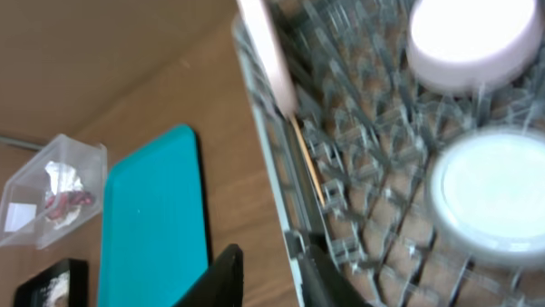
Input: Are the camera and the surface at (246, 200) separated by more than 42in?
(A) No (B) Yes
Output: A
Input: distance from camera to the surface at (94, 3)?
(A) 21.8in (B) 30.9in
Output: A
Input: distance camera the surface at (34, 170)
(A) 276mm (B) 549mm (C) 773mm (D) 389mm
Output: C
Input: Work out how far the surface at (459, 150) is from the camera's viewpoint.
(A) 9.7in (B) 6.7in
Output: A
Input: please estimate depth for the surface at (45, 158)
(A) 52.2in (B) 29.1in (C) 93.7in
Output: B
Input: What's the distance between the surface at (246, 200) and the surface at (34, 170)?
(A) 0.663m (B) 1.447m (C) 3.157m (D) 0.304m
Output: A
